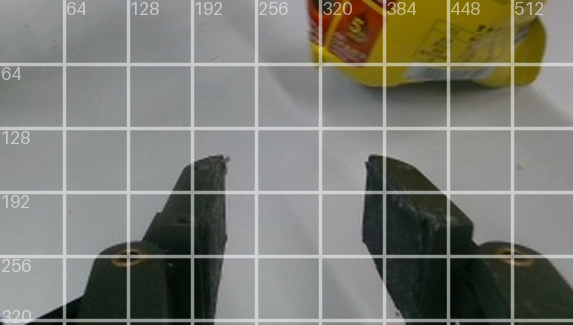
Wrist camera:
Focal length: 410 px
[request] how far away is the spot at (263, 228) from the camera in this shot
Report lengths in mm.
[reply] 167
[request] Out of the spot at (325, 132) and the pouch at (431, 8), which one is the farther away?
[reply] spot at (325, 132)
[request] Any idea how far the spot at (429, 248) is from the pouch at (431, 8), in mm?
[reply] 92
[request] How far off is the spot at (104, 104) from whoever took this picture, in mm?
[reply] 223
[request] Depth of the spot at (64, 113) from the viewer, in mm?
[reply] 224
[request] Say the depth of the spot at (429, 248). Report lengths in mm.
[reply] 73
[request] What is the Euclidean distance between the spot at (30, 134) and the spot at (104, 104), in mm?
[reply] 45
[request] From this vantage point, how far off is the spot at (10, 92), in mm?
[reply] 243
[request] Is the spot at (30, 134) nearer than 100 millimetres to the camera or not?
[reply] no
